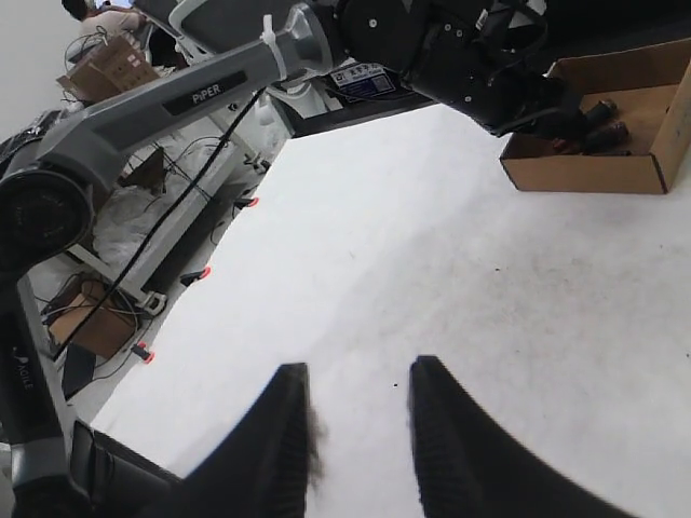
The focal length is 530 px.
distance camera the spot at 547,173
Approximately 21.0 inches
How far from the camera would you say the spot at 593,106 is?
Approximately 23.5 inches
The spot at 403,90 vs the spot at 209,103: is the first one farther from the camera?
Yes
